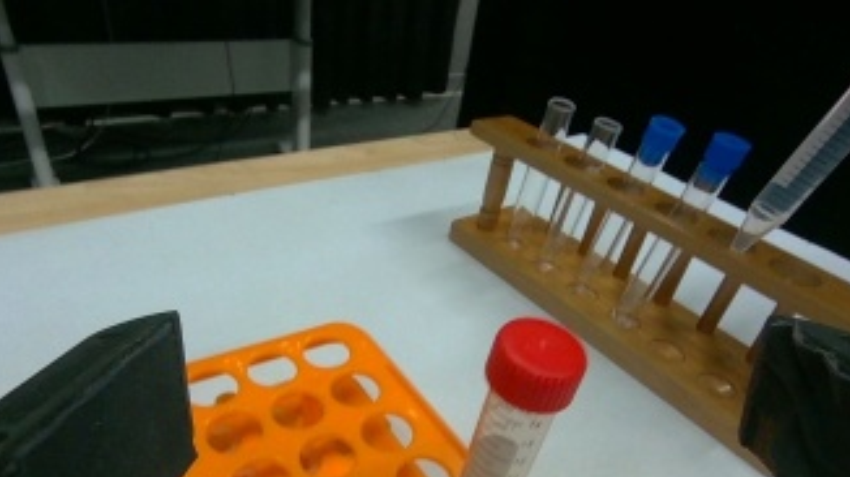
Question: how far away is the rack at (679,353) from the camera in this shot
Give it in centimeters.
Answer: ~30.9 cm.

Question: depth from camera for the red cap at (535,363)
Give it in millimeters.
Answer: ~119 mm.

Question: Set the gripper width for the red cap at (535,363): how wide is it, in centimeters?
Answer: ~2.0 cm.

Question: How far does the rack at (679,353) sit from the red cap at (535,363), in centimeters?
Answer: ~22.5 cm.

